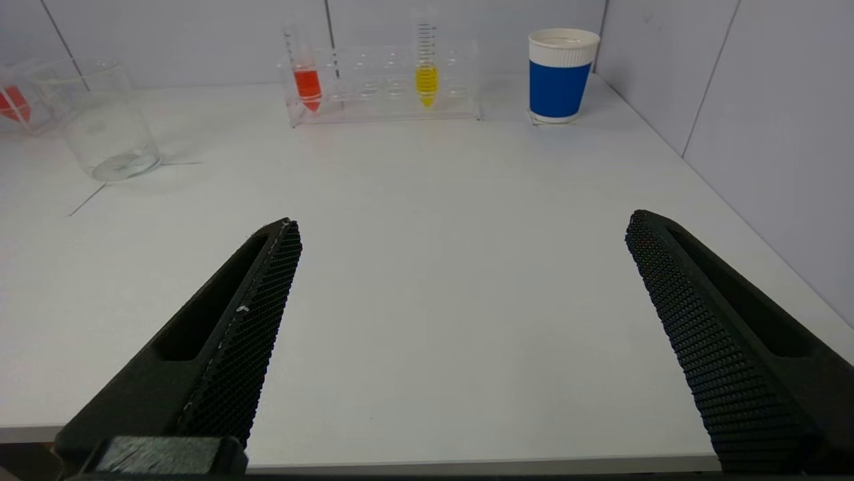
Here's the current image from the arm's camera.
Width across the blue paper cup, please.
Maybe 0.062 m.
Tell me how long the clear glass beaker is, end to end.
Roughly 0.131 m at its longest.
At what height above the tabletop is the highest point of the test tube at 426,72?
Its top is 0.110 m up.
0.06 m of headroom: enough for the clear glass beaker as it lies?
No.
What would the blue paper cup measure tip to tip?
I make the blue paper cup about 0.107 m.
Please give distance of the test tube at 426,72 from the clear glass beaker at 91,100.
Best guess: 0.335 m.
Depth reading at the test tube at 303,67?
The test tube at 303,67 sits about 0.521 m away.
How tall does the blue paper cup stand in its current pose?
It's 0.091 m tall.
